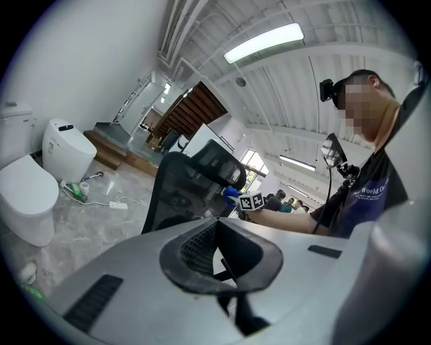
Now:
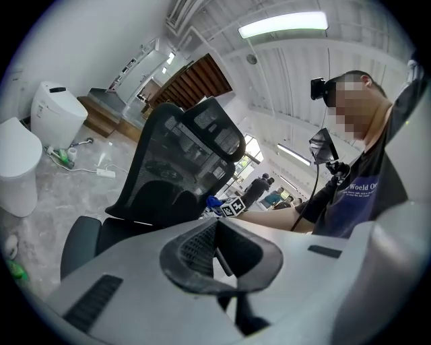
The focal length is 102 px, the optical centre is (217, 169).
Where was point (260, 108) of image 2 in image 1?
[256, 125]
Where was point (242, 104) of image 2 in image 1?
[239, 123]
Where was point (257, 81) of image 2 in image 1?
[249, 100]
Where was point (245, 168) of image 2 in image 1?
[252, 182]
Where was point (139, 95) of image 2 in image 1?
[141, 124]
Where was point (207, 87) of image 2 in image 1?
[204, 112]
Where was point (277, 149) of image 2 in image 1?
[280, 160]
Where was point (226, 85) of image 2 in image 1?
[221, 108]
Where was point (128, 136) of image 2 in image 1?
[136, 167]
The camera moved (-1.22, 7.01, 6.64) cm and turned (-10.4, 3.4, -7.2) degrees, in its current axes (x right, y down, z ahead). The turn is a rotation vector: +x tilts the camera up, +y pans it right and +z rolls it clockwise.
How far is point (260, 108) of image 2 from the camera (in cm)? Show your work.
Match in image 1: (256, 125)
Lens distortion: too large to triangulate
Depth ~ 263.5 cm
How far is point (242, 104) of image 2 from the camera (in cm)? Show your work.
Match in image 1: (239, 123)
Lens distortion: too large to triangulate
Depth ~ 277.4 cm
